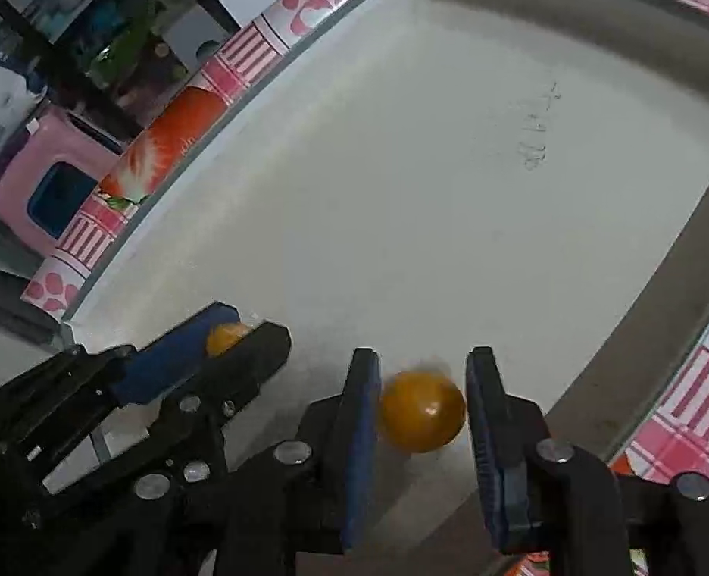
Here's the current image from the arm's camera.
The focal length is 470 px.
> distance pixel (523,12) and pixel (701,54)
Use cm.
roughly 9.5 centimeters
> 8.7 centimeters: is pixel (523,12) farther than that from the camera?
yes
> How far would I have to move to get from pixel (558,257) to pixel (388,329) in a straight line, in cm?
roughly 6.5 centimeters
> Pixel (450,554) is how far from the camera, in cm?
roughly 12.8 centimeters
